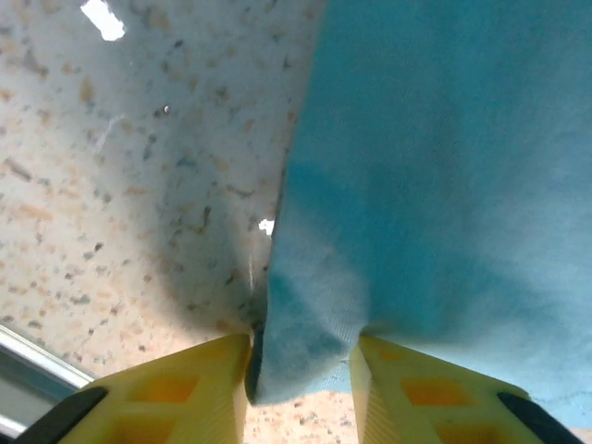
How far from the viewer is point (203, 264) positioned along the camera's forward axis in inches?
3.27

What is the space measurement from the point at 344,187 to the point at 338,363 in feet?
0.17

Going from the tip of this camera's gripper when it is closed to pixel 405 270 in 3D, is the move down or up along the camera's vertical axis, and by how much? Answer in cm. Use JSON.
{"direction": "up", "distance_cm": 2.3}

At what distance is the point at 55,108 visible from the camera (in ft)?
0.21

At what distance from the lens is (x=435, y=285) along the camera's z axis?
0.08 metres

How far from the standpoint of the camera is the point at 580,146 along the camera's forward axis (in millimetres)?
67

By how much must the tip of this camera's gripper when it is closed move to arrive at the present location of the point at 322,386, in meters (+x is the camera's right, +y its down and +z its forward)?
(0.007, 0.015, 0.014)

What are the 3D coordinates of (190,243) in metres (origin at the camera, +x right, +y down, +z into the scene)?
(-0.023, 0.005, 0.080)

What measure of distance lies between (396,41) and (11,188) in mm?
78

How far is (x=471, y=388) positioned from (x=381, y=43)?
0.06 m

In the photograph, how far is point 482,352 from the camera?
0.10 m

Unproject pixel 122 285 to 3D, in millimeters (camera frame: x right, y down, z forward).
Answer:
(-42, 15, 87)

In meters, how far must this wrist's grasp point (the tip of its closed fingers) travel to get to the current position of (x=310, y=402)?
0.04

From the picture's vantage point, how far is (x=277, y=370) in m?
0.10

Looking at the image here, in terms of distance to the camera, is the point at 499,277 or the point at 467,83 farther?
the point at 499,277

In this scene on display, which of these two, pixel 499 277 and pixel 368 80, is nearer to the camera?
pixel 368 80

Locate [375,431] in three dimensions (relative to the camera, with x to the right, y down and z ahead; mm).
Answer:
(14, 37, 63)

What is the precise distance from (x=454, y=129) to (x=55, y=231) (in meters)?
0.08

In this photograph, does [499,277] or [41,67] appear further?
[499,277]

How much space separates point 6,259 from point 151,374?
0.04 meters

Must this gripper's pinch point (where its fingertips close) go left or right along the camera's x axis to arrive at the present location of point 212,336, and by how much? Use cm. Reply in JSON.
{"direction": "left", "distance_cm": 2.4}

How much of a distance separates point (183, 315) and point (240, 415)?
1.15 inches

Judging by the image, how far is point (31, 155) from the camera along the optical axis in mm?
68

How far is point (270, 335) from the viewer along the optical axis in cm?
9.0

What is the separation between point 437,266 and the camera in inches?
3.22
